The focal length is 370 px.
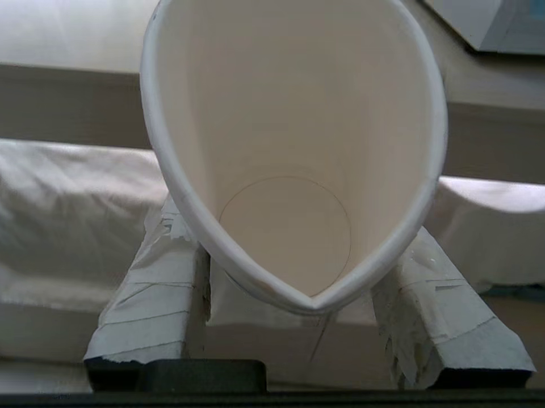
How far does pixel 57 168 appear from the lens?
69.5 centimetres

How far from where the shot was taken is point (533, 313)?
78.7cm

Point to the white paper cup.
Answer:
(295, 153)

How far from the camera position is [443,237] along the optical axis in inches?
27.17

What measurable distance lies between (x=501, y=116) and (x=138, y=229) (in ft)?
1.926

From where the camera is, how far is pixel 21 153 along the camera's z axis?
0.694m

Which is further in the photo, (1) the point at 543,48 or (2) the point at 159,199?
(2) the point at 159,199

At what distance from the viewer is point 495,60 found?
446 mm

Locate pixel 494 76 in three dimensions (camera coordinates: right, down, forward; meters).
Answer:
(0.243, -0.141, 0.416)

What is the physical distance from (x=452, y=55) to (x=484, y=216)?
325 millimetres

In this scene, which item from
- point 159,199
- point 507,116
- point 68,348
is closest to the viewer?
point 507,116

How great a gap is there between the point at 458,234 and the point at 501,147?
0.302 meters

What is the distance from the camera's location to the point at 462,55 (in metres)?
0.447

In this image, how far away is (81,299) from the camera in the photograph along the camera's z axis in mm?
715

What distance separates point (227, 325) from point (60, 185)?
0.427m

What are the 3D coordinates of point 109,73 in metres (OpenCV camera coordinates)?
(-0.163, -0.131, 0.360)

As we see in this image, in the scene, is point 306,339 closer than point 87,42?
No

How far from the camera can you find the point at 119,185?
68.7 centimetres
